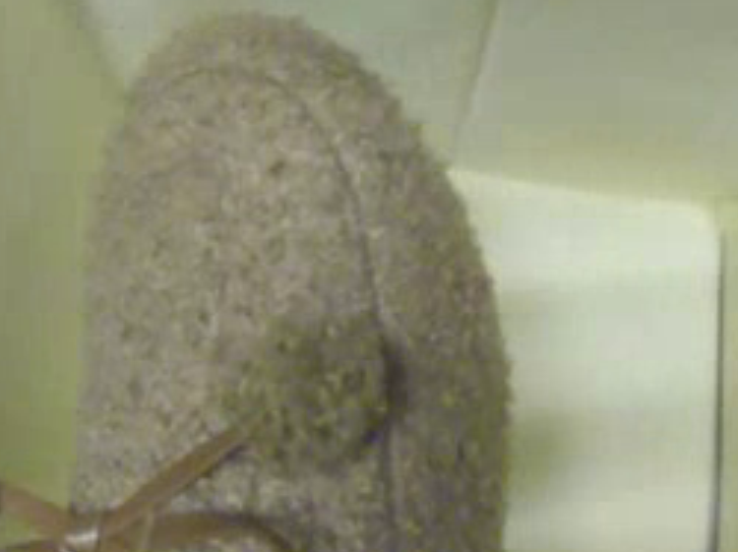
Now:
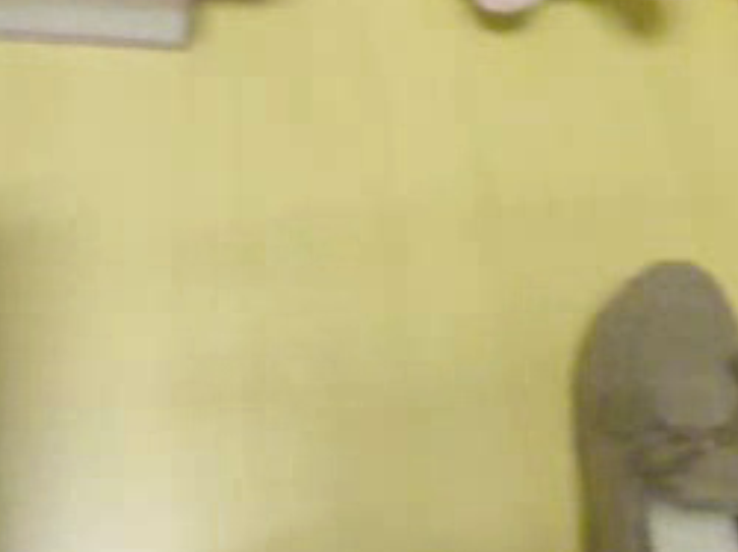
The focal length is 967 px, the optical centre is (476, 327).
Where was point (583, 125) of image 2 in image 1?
out of view
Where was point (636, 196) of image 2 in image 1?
out of view
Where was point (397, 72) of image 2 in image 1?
out of view
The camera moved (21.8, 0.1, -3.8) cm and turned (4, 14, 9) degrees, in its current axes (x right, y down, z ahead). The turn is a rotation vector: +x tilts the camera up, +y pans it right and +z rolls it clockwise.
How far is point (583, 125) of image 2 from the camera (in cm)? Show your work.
In image 1: out of view, so can't triangulate
Estimated depth ≈ 50.8 cm
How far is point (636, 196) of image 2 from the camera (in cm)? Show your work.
In image 1: out of view, so can't triangulate
Estimated depth ≈ 50.0 cm
